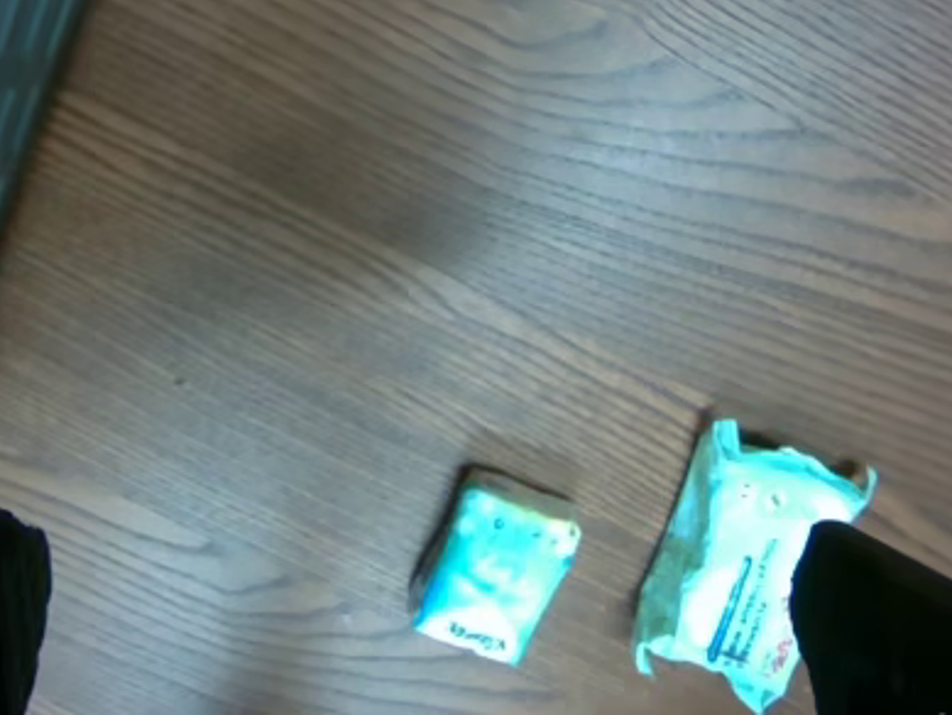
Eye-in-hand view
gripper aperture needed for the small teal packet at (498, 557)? About 5.4 centimeters.
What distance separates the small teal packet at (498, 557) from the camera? About 33.7 centimeters.
